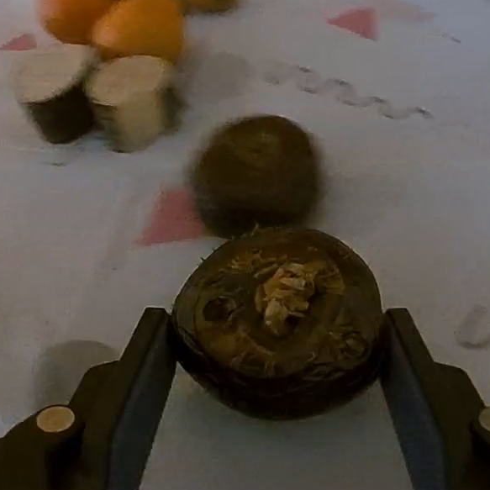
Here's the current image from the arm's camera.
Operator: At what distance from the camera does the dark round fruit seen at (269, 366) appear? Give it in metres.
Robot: From where the picture was taken, the dark round fruit seen at (269, 366) is about 0.100 m away.
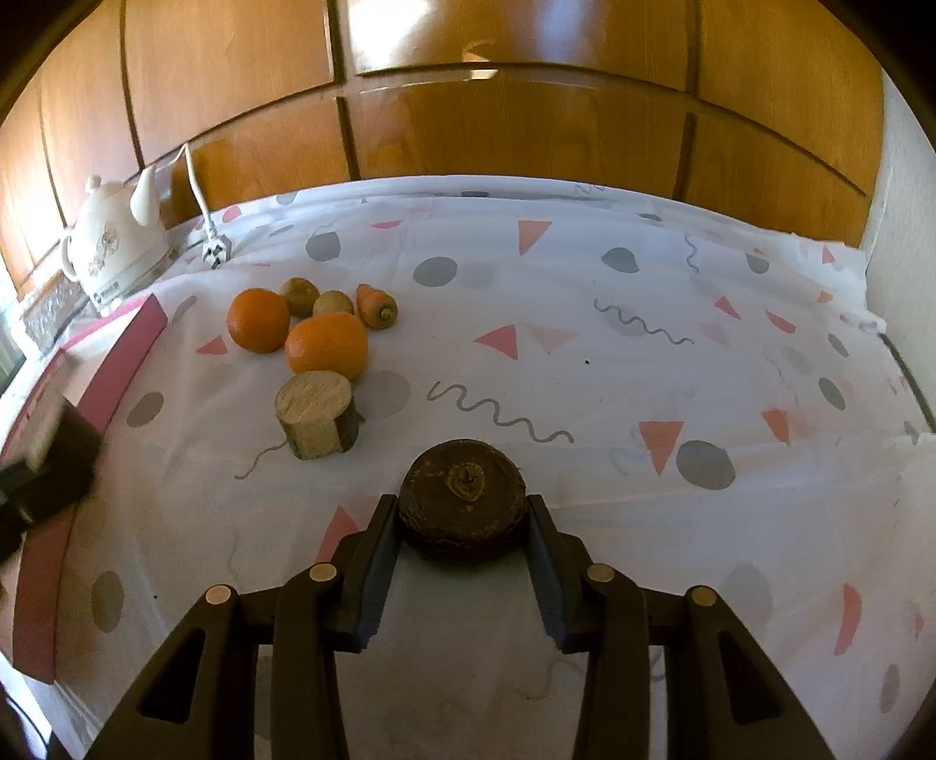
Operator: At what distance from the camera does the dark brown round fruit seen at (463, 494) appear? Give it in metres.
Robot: From where the picture was taken, the dark brown round fruit seen at (463, 494) is about 0.107 m away.
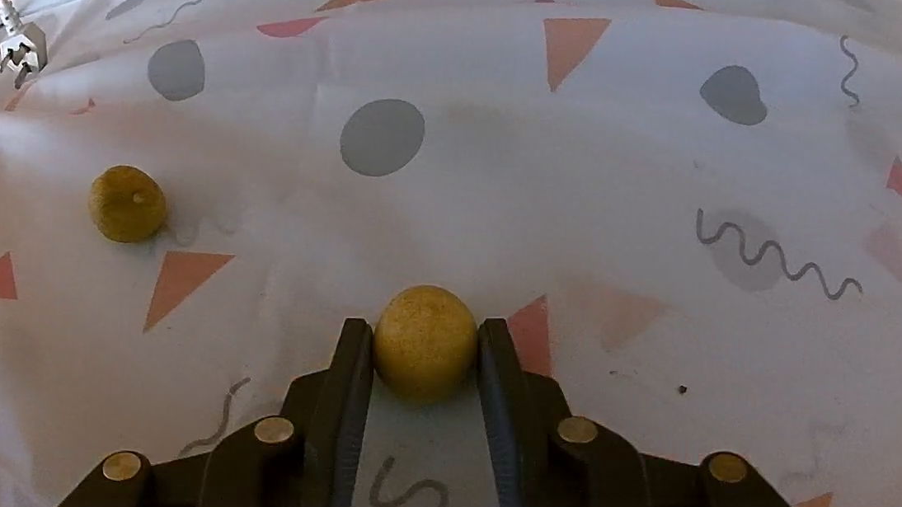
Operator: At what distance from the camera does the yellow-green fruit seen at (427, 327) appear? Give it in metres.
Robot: From where the picture was taken, the yellow-green fruit seen at (427, 327) is about 0.112 m away.
